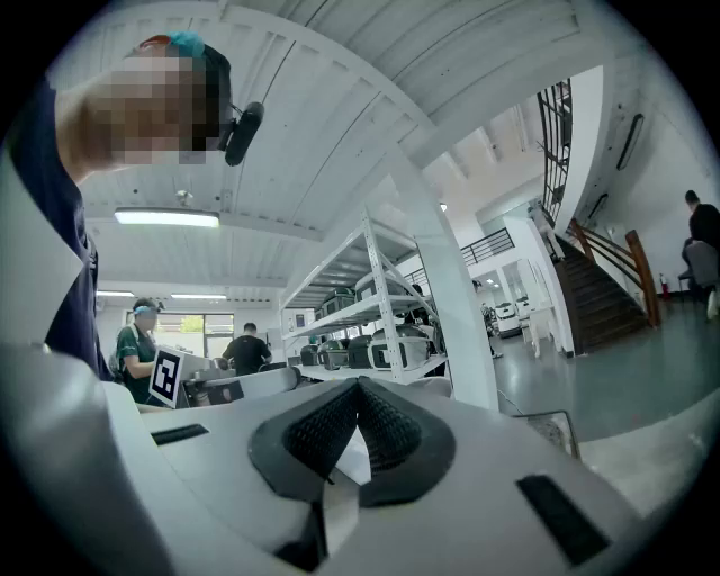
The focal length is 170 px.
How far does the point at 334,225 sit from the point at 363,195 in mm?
624

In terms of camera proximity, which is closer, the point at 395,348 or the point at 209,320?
the point at 395,348

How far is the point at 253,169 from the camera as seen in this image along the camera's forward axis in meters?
1.203

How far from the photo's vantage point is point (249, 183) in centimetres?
133.1

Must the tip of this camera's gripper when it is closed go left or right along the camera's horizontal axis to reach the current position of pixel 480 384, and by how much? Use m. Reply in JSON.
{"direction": "right", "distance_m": 0.681}

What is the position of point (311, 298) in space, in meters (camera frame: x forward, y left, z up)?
(1.911, 0.570, -0.117)

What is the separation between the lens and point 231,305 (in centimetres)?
373.9

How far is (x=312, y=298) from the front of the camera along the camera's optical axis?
1.921 meters

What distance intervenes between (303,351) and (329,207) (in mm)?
1763

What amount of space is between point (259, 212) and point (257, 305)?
319.7 centimetres

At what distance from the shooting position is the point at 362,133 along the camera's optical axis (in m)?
1.132

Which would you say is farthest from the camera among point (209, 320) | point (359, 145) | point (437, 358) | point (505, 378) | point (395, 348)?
point (209, 320)

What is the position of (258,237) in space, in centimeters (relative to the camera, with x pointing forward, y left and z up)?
(212.1, 143.8, 71.5)

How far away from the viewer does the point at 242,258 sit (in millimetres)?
2451

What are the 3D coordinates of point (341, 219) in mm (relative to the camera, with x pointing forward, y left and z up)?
(1956, 228, 833)

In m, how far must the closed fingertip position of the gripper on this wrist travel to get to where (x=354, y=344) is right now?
1.174

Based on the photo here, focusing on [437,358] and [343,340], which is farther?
[343,340]

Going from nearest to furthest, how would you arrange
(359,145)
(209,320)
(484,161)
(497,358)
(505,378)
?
(359,145) → (505,378) → (497,358) → (209,320) → (484,161)

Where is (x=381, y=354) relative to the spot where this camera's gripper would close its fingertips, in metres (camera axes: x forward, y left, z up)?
(0.848, -0.135, -0.338)

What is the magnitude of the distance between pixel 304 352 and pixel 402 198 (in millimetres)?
1896

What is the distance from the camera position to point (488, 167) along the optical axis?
166.93 inches

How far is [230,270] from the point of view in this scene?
2687 mm

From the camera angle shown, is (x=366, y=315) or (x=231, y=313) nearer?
(x=366, y=315)

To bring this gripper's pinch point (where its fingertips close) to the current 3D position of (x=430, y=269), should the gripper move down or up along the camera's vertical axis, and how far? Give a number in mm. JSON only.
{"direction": "up", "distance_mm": 178}

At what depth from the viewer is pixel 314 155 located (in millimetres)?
1254

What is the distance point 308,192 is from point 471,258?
5.909 metres

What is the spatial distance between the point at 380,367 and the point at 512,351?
11.218 ft
